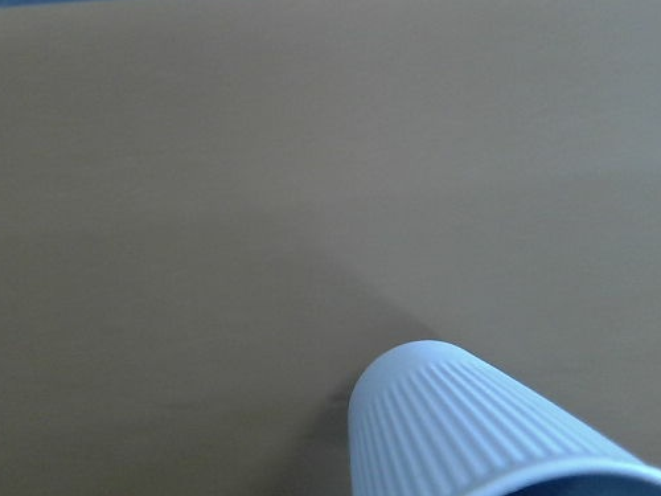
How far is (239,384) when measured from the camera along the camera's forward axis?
9.24 inches

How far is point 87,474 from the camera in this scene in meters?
0.230

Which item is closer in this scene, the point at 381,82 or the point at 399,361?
the point at 399,361

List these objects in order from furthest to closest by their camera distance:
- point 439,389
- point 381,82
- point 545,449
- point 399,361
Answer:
1. point 381,82
2. point 399,361
3. point 439,389
4. point 545,449

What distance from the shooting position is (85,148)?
22.3 centimetres

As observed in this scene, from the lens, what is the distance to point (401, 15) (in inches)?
9.12

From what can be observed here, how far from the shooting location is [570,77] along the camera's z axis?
24.0 centimetres

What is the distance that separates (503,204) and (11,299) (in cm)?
18.8

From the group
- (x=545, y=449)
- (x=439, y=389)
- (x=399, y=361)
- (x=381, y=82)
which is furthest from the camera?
(x=381, y=82)

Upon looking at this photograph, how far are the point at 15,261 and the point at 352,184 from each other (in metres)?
0.127

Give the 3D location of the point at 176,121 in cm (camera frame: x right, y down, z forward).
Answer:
(-5.7, -4.7, 22.6)

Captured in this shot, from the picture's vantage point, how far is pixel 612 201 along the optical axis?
0.804ft

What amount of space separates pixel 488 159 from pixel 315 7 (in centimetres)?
8.7

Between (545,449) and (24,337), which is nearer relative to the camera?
(545,449)

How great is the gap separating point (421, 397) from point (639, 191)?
0.437 feet

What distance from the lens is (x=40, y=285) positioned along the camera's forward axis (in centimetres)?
22.4

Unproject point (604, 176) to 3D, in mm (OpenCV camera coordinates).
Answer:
(108, -28, 244)

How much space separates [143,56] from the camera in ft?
0.730

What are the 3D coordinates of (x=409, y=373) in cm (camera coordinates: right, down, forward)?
(2.5, 4.1, 19.9)

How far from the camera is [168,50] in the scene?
223 millimetres

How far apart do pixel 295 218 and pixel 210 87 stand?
0.057 meters

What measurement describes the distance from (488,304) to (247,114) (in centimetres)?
11.9

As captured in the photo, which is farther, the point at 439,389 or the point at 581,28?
the point at 581,28
